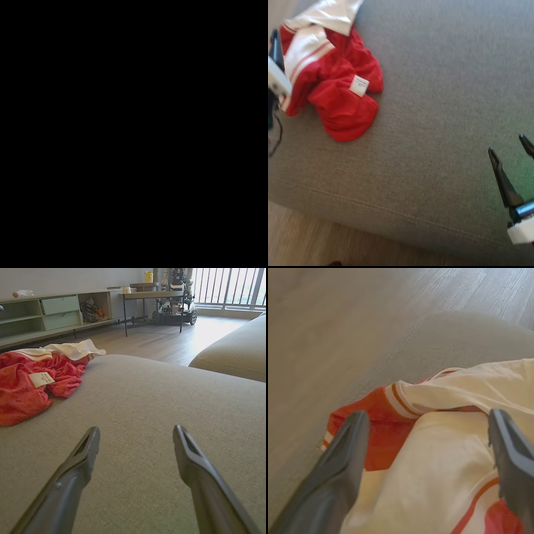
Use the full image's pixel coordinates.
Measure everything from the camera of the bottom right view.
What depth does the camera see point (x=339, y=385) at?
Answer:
From the viewpoint of this photo, point (x=339, y=385) is 0.779 m away.
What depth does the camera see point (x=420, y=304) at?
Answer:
From the viewpoint of this photo, point (x=420, y=304) is 0.986 m away.
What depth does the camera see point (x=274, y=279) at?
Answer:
From the viewpoint of this photo, point (x=274, y=279) is 0.983 m away.
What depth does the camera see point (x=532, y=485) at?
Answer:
From the viewpoint of this photo, point (x=532, y=485) is 0.073 m away.
